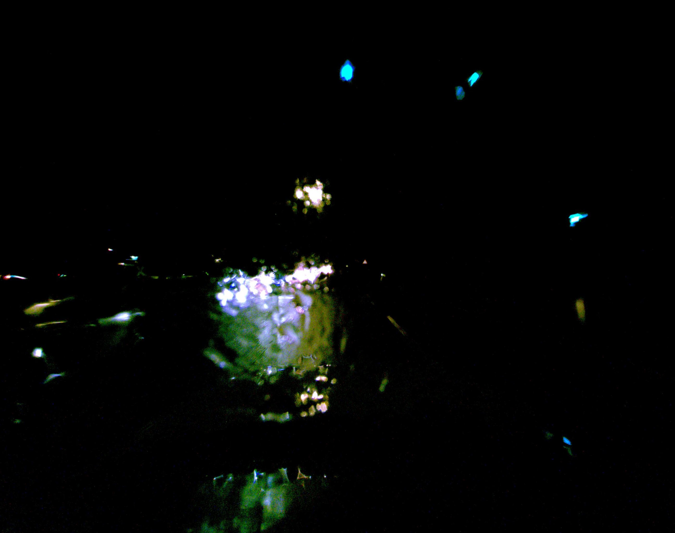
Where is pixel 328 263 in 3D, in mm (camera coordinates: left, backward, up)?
(1400, -25785, 145)

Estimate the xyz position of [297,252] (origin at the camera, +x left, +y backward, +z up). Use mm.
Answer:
(4482, -25312, 1255)

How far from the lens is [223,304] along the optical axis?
39.5 ft

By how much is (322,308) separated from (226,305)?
4684 millimetres

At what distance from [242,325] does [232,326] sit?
0.27 m

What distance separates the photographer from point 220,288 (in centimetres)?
2302

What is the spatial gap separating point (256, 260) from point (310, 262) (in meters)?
8.56

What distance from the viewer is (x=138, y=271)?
54.2ft

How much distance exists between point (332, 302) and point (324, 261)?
13.8 m

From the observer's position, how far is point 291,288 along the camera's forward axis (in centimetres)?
1950

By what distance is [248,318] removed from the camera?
26.8 ft

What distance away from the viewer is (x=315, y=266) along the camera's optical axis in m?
25.6

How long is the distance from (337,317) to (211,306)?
682 centimetres

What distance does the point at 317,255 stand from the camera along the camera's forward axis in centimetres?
2558

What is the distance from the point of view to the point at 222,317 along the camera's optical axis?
28.4 feet

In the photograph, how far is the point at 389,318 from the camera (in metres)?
7.90

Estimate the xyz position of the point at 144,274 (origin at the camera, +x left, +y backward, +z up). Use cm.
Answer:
(1306, -1665, -63)
